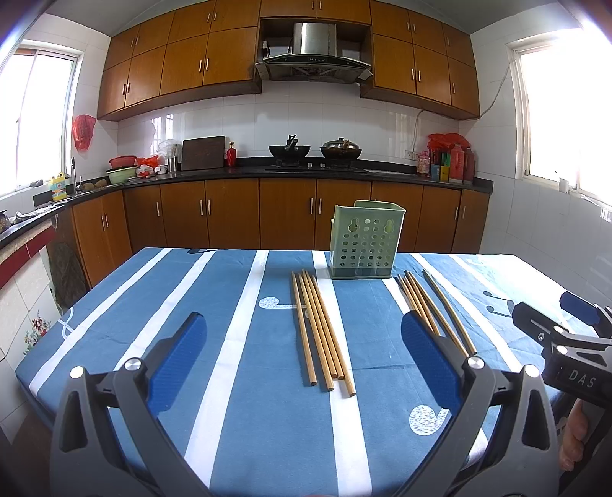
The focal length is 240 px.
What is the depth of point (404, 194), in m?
1.548
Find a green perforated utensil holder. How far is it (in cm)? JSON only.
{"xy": [366, 230], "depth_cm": 41.4}
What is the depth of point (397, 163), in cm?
200.0
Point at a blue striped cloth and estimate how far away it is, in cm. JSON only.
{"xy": [247, 421], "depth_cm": 17.4}
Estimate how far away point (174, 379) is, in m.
0.072
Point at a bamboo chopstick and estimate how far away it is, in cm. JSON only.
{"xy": [334, 338], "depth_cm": 28.9}
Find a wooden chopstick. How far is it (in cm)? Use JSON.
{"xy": [296, 292], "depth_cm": 39.3}
